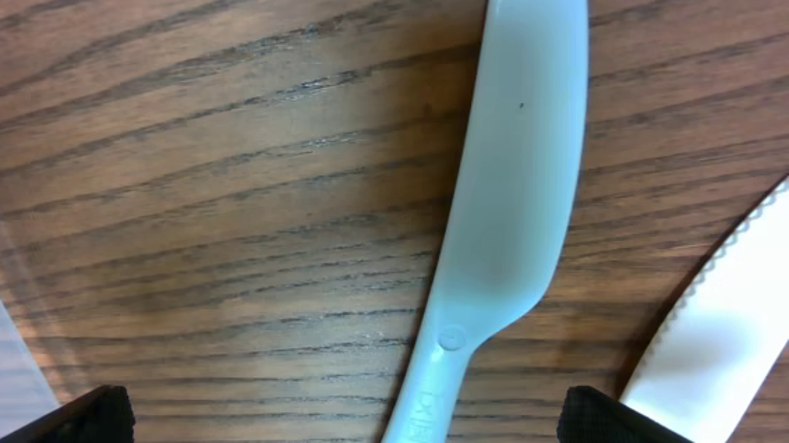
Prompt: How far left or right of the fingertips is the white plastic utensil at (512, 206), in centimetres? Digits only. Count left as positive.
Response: -3.4

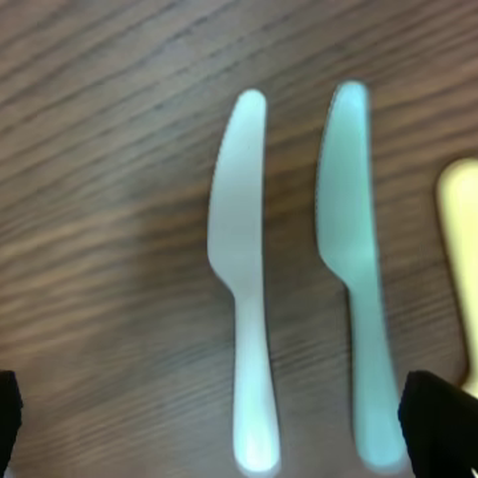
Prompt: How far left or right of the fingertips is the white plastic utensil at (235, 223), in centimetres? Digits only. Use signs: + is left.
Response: -1.3

